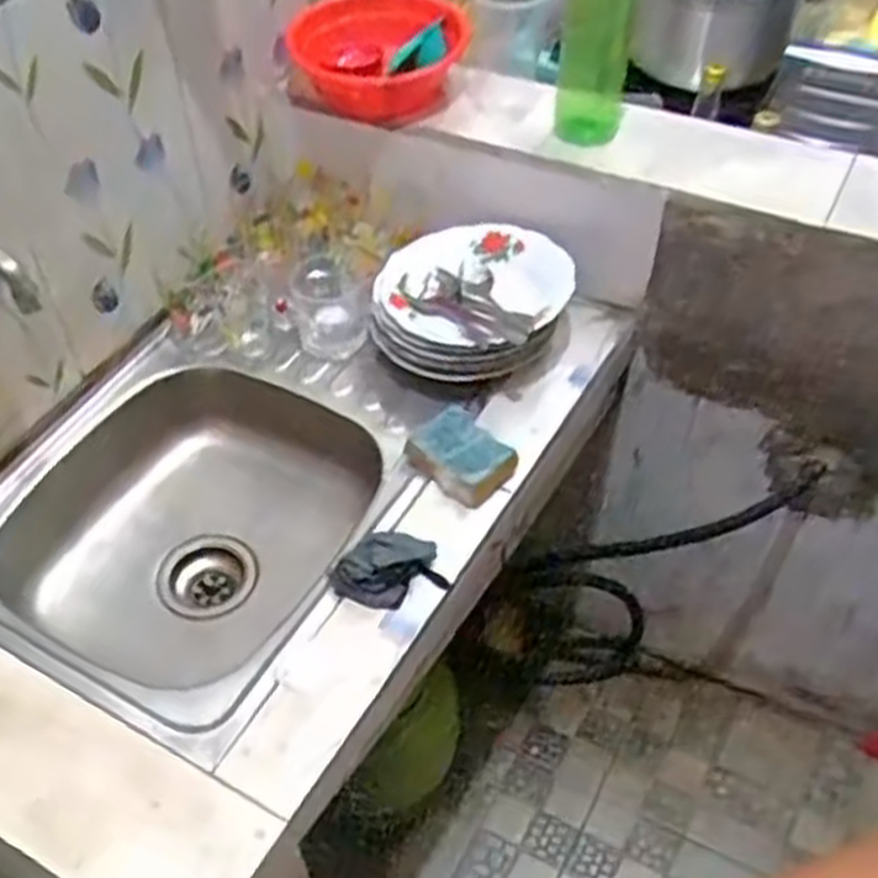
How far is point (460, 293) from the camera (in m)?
1.037
